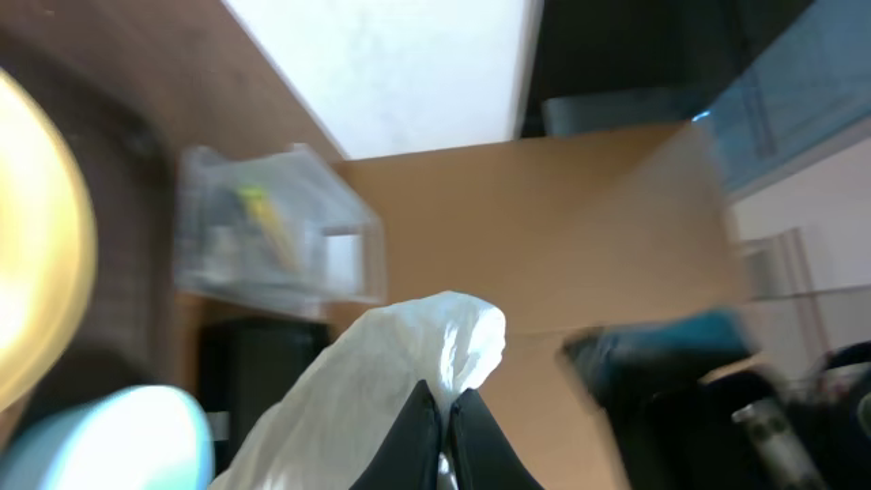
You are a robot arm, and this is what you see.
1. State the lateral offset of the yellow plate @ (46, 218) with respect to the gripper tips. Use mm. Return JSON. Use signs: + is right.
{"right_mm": -228}
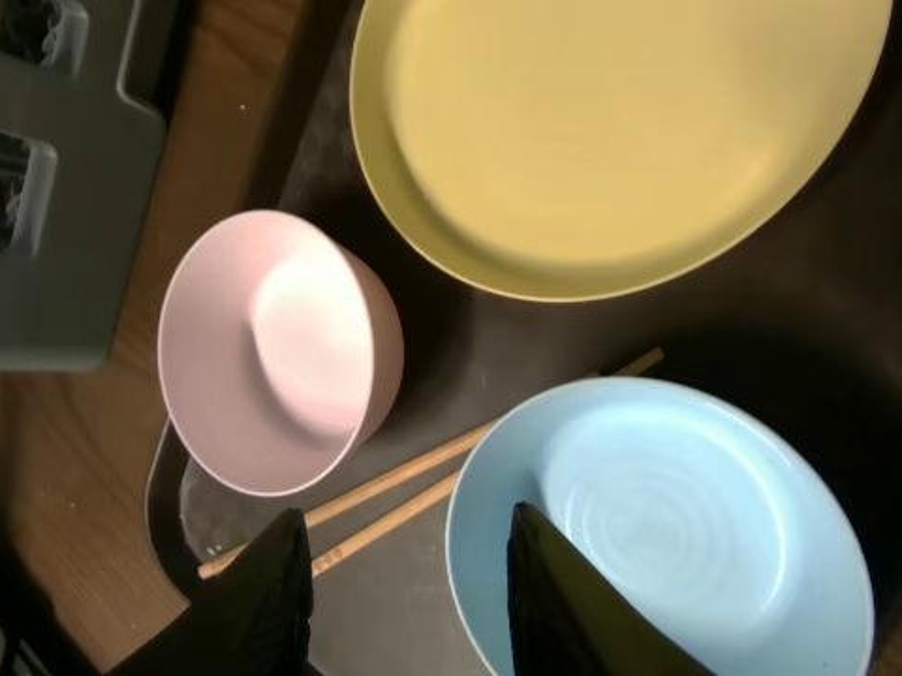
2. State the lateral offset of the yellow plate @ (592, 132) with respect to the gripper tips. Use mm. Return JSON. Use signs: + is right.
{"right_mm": 73}
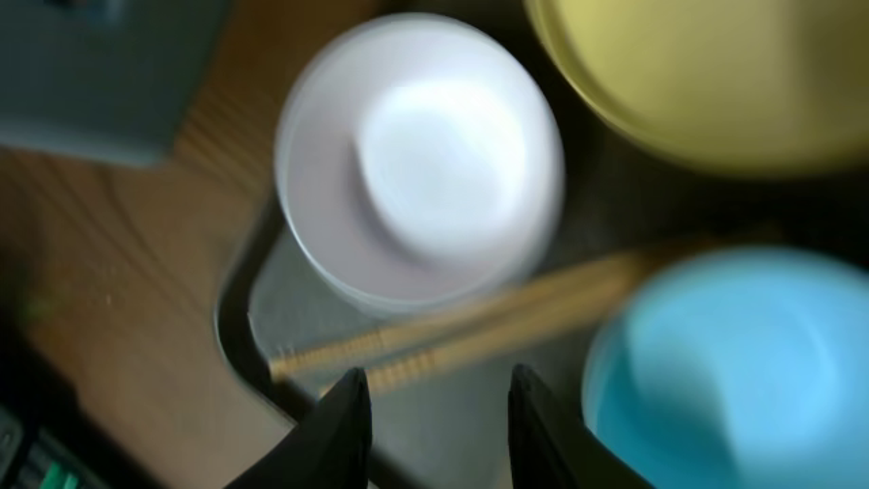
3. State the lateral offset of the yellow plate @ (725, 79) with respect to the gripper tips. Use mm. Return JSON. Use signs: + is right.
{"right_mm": 127}
